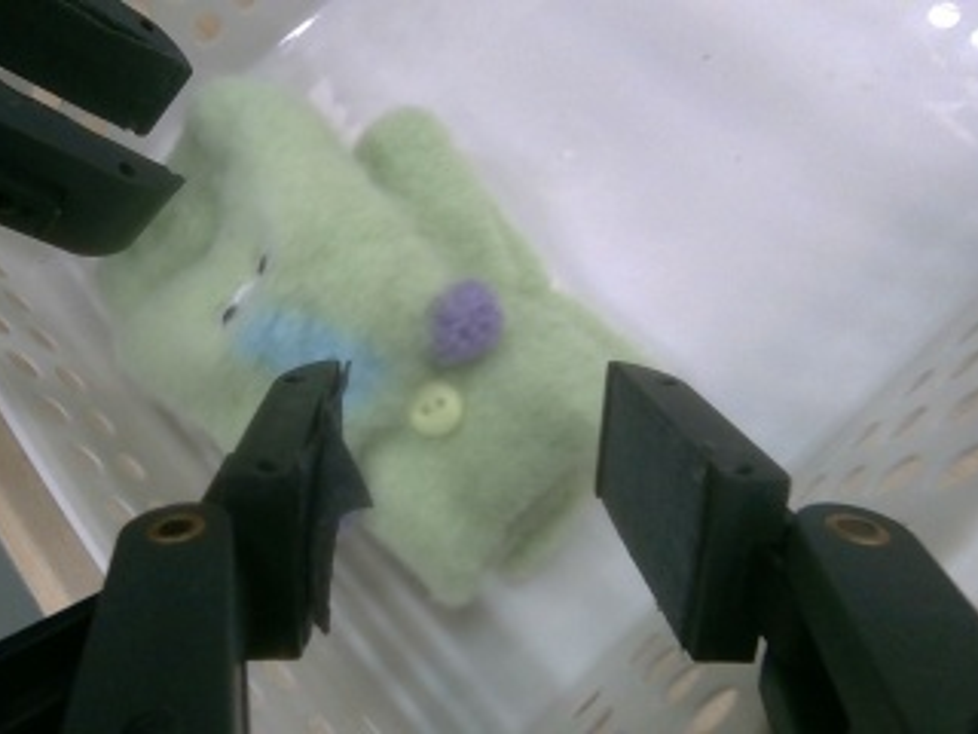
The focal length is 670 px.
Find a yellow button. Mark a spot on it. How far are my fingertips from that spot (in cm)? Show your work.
Where the fingertips would meet: pixel (463, 405), depth ≈ 11.2 cm
Yellow button: pixel (435, 408), depth ≈ 13.3 cm
Ahead = object depth − fingertip depth = 13.3 − 11.2 = 2.1 cm
Right of the fingertips ≈ -0.4 cm
Down from the fingertips ≈ 0.2 cm
Distance = √(ahead² + right² + down²) = √(2.1² + (-0.4)² + 0.2²) = 2.1 cm
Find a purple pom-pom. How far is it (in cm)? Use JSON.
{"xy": [466, 319], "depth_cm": 12.6}
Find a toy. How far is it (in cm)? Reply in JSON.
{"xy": [377, 337], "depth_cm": 12.3}
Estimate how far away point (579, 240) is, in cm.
17.6
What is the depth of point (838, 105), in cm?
17.1
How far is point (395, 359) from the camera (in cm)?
12.5
